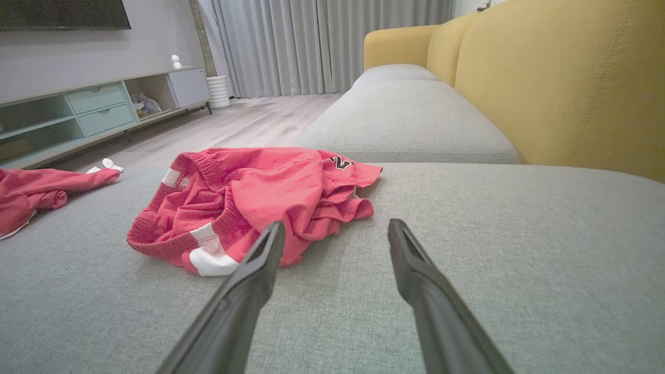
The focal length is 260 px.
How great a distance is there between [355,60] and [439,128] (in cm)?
312.7

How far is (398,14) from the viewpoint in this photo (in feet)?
9.574

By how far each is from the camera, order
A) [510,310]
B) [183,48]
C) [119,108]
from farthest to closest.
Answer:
1. [183,48]
2. [119,108]
3. [510,310]

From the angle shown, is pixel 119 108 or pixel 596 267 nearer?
pixel 596 267

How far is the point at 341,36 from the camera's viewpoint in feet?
10.307

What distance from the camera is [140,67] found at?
235.6cm

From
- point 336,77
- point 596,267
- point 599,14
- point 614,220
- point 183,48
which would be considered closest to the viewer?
point 596,267

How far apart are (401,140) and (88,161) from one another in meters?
2.312

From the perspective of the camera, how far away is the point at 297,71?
11.309 feet

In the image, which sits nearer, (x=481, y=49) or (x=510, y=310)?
(x=510, y=310)

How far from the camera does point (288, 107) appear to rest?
2.869 meters

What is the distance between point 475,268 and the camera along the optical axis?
20.6 centimetres

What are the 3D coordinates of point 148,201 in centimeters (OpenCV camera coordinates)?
(-25.5, -0.8, 35.0)

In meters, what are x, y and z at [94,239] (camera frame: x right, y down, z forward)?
(-0.275, 0.036, 0.286)

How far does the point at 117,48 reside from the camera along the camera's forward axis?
7.017 feet

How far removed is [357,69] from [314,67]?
57.4 centimetres

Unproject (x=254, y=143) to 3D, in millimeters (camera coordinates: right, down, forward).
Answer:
(-562, -464, 1831)

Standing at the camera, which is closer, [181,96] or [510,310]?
[510,310]

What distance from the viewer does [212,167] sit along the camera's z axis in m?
0.286

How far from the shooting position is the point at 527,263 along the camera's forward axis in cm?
20.8

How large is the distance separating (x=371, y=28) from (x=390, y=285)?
3632 millimetres

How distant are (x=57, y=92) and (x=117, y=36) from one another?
1018 mm

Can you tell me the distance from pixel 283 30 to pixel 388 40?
1571 millimetres
